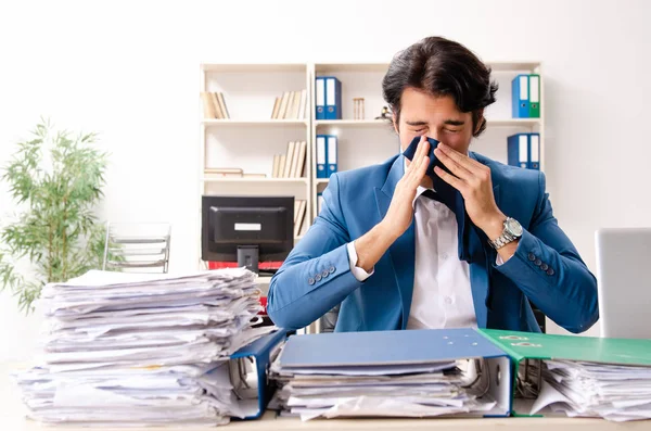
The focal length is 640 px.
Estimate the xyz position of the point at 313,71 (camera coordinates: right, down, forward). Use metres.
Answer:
(-0.09, -1.02, 4.53)

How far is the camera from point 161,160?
4719 millimetres

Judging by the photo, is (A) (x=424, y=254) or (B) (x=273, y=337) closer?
(B) (x=273, y=337)

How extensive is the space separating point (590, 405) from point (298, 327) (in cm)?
71

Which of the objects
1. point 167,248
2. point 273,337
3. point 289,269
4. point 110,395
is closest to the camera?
point 110,395

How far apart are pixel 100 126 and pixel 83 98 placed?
252mm

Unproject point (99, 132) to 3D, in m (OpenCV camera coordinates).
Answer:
(-1.65, -0.60, 4.69)

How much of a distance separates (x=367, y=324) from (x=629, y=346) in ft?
2.16

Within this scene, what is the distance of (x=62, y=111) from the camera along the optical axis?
471 cm

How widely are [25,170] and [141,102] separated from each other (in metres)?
0.95

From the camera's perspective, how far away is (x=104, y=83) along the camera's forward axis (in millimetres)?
4730

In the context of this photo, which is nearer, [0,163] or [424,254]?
[424,254]

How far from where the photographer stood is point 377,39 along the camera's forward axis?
15.6 feet

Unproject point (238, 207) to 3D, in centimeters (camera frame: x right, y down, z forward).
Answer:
(-45, -4, 329)

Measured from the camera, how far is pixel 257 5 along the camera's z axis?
15.6 ft

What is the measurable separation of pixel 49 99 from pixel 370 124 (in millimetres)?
2369

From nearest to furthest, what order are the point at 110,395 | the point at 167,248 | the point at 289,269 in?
the point at 110,395
the point at 289,269
the point at 167,248

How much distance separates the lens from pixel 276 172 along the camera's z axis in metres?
4.56

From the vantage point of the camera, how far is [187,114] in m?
4.73

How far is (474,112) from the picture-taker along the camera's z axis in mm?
1504

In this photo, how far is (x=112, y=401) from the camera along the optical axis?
0.76 m

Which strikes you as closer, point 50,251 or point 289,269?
point 289,269

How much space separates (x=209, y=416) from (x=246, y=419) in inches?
1.9
